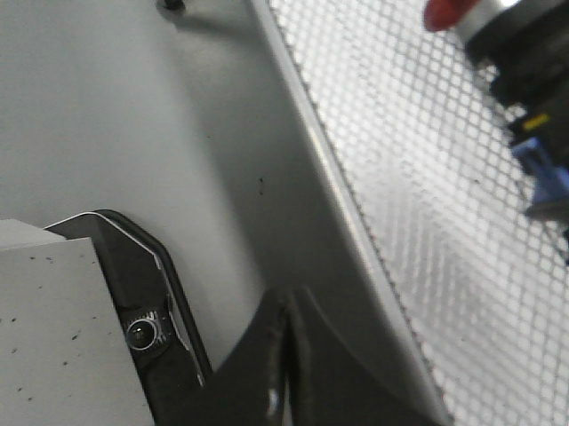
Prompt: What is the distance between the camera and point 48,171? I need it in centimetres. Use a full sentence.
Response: The distance from the camera to point 48,171 is 100.5 centimetres.

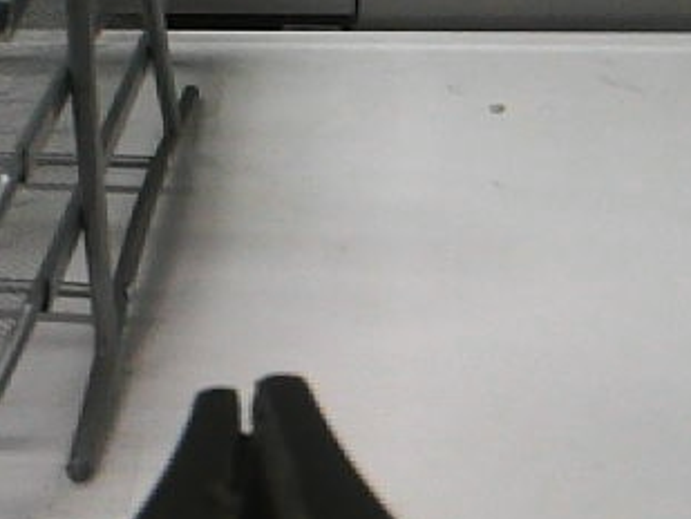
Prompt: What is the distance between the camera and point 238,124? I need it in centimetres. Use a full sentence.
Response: The distance from the camera to point 238,124 is 61.4 centimetres.

